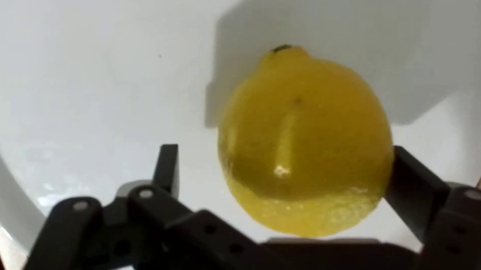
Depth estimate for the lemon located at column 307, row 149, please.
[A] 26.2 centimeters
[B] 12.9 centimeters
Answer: B
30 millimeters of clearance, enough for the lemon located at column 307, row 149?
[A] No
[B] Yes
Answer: A
